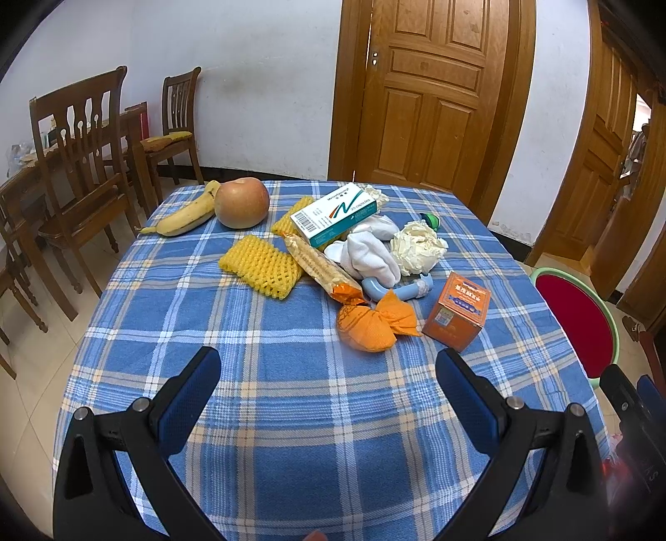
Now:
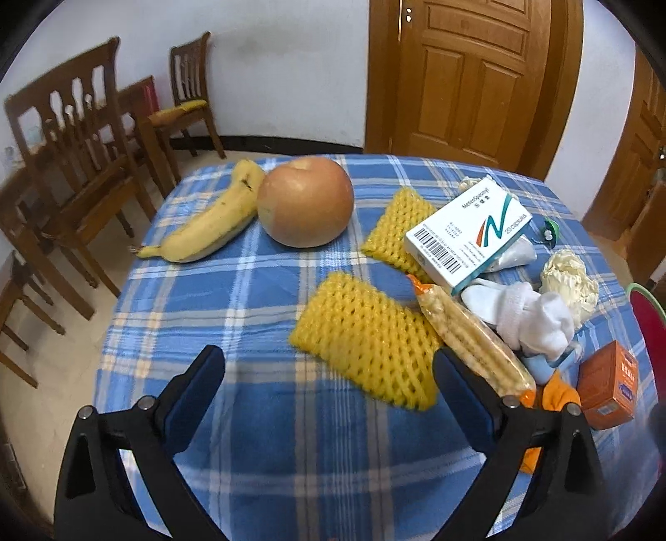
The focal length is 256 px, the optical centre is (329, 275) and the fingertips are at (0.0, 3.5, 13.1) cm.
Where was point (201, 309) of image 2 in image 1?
[176, 256]
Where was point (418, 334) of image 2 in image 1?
[286, 263]
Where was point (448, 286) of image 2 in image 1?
[307, 239]
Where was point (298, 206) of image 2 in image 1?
[233, 202]
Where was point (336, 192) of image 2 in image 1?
[255, 195]
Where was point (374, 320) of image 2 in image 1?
[262, 255]
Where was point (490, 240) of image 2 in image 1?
[339, 214]
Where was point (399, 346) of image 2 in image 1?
[273, 267]
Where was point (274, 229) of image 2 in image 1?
[221, 216]
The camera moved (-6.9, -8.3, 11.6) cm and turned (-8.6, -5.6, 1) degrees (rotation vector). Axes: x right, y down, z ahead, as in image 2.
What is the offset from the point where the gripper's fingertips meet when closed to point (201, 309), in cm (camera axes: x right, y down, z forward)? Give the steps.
In image 1: (176, 256)
Lens distortion: noticeable, but triangulation still works here
Corrected for the turn = (176, 256) rotated by (8.6, 5.6, -1) degrees = (205, 221)
Disparity in y = 221 - 309 = -88 px
Pixels from centre = 221 - 275 = -54 px
Depth = (focal length * move down - pixels from centre * move ahead) / disparity = (256 * (-8.3) - (-54) * 11.6) / (-88) = (-2124.8 - (-626.4)) / (-88) = -1498.4 / (-88) = 17.0 cm
Right of the camera ≈ -9.4 cm
Down from the camera ≈ 2.4 cm
Offset = (right, down, depth) - fingertips = (-9.4, 2.4, 17.0) - (0.0, 3.5, 13.1) = (-9.4, -1.1, 3.9) cm
Would closing now pinch that exact spot? no
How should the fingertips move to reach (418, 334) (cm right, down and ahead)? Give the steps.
In image 1: (286, 263)
Lens distortion: small
Corrected for the turn = (286, 263) rotated by (8.6, 5.6, -1) degrees = (310, 225)
Disparity in y = 225 - 334 = -109 px
Pixels from centre = 225 - 275 = -50 px
Depth = (focal length * move down - pixels from centre * move ahead) / disparity = (256 * (-8.3) - (-50) * 11.6) / (-109) = (-2124.8 - (-580)) / (-109) = -1544.8 / (-109) = 14.2 cm
Right of the camera ≈ 5.2 cm
Down from the camera ≈ 3.4 cm
Offset = (right, down, depth) - fingertips = (5.2, 3.4, 14.2) - (0.0, 3.5, 13.1) = (5.2, -0.1, 1.1) cm
Would closing now pinch that exact spot? no
